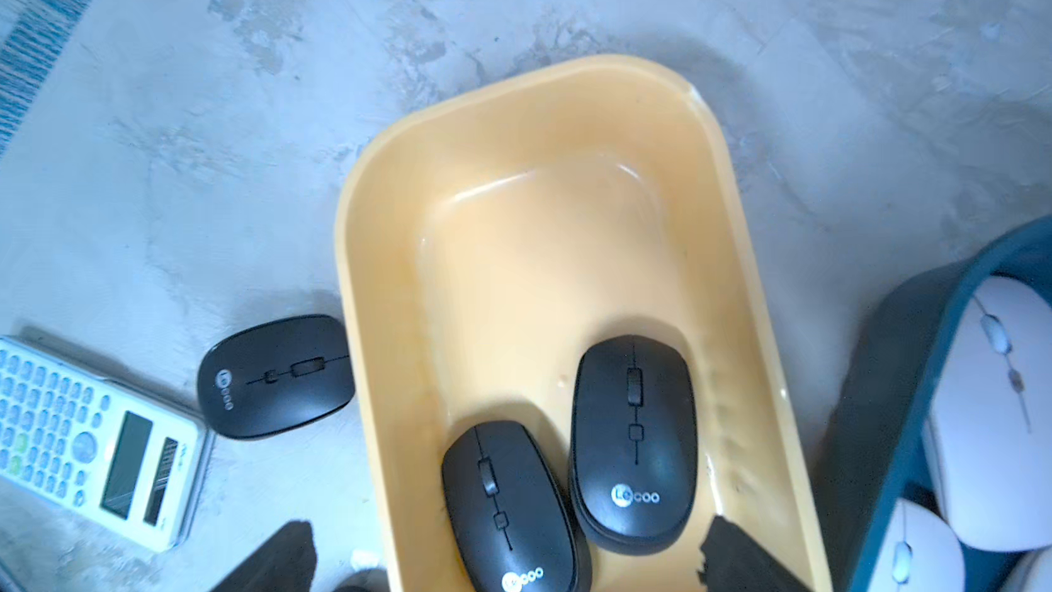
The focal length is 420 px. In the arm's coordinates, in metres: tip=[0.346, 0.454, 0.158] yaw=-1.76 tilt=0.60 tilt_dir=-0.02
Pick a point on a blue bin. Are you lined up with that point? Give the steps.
Blue bin: pixel (880, 361)
Where the gripper would land if it went straight down: (537, 458)
Gap right in the image ~ 0.146 m
Gap up in the image ~ 0.044 m
Image right, in the arm's axes = (cos(yaw), sin(yaw)) = (cos(-1.76), sin(-1.76)) = (-0.188, -0.982)
Image up, in the arm's axes = (-sin(yaw), cos(yaw)) = (0.982, -0.188)
Move = gap right * image right + gap up * image up = 0.146 * (-0.188, -0.982) + 0.044 * (0.982, -0.188) = (0.016, -0.152) m
New position = tip + move = (0.346, 0.454) + (0.016, -0.152) = (0.362, 0.302) m
Distance to move = sqrt(0.016**2 + (-0.152)**2) = 0.153 m
Lined up (within 0.02 m)? 0.153 >= 0.02, so no
